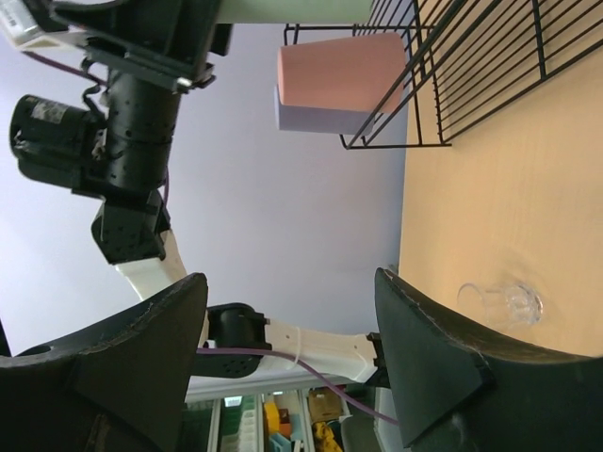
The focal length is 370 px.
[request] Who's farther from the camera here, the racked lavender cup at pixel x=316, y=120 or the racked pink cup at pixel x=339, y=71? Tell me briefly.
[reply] The racked lavender cup is deeper.
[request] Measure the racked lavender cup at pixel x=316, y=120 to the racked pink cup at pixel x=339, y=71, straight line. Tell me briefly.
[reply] I'd say 0.112 m.
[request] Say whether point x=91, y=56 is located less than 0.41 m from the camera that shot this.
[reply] Yes.
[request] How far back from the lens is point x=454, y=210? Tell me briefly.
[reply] It's roughly 0.579 m from the lens.
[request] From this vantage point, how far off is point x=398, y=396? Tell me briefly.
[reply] I'd say 0.114 m.
